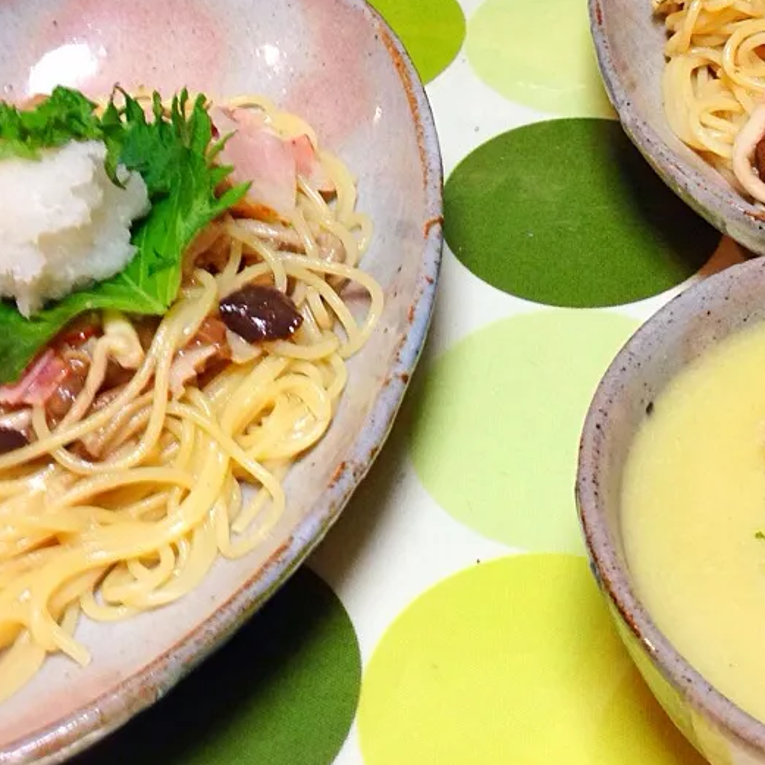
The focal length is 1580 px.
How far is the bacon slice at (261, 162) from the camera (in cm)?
49.0
